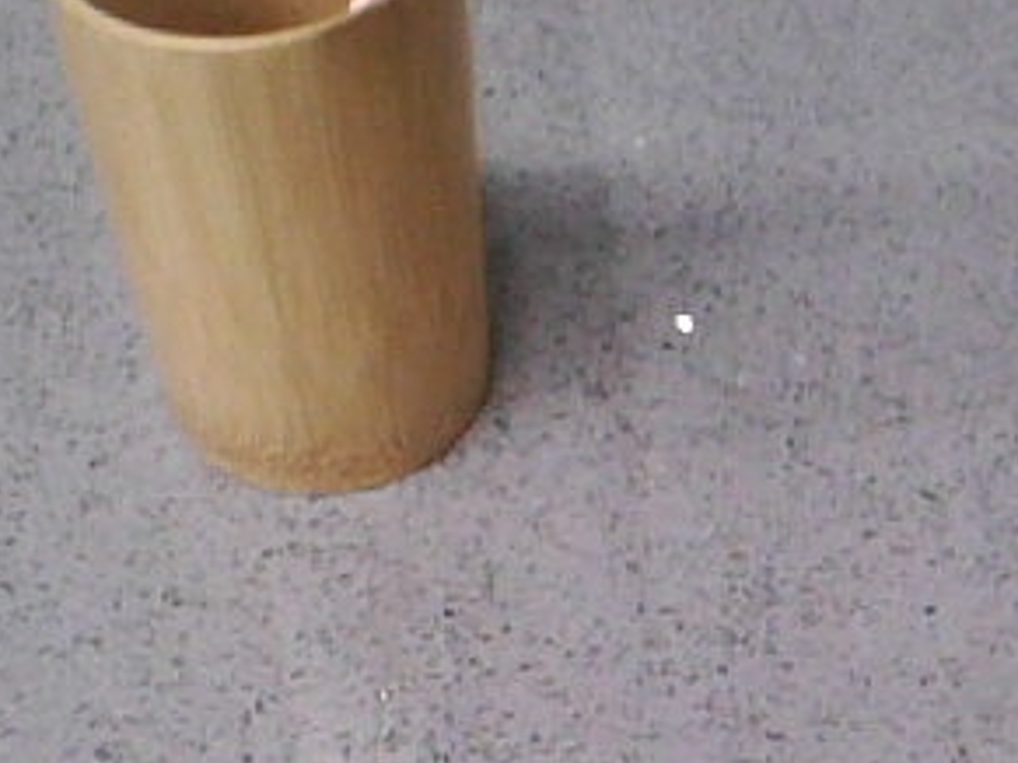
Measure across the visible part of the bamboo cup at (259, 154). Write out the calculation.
Real span: about 7.5 cm
Edge pixels: (107, 199), (470, 94)
Span in the image = sqrt((470 - 107)^2 + (199 - 94)^2) = 378 px
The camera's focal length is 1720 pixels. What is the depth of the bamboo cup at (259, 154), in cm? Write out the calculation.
Depth = focal length * real span / span in the image = 1720 * 7.5 / 378 = 34.1 cm
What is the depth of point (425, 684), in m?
0.37
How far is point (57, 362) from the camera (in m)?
0.43
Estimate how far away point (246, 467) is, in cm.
39.9
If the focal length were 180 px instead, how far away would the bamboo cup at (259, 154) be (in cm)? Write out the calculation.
Depth = focal length * real span / span in the image = 180 * 7.5 / 378 = 3.6 cm
